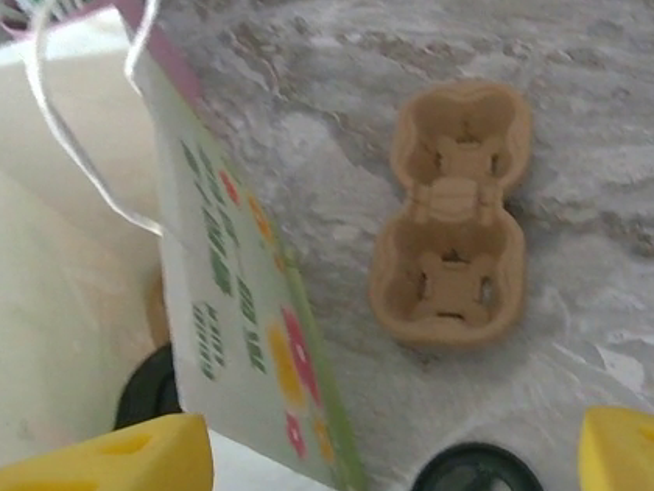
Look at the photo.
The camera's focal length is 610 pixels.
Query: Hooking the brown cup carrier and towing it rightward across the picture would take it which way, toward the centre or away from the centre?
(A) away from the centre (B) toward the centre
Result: (A)
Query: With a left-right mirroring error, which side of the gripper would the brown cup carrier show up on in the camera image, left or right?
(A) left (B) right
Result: (A)
